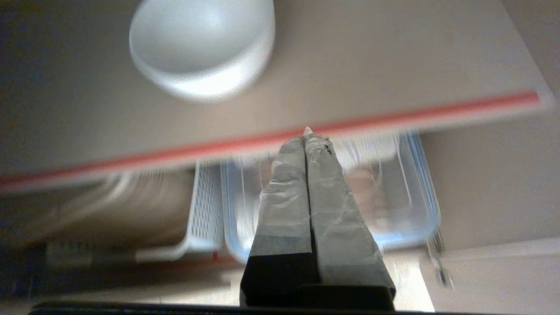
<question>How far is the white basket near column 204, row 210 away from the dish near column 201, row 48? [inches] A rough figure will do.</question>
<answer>about 13 in</answer>
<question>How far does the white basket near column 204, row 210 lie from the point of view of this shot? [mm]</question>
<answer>about 516 mm</answer>
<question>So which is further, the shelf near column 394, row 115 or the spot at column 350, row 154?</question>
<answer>the spot at column 350, row 154</answer>
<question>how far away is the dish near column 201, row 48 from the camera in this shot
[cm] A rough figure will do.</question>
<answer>about 26 cm</answer>
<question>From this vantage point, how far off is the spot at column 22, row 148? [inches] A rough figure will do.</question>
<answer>about 11 in</answer>
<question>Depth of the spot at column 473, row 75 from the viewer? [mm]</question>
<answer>about 230 mm</answer>
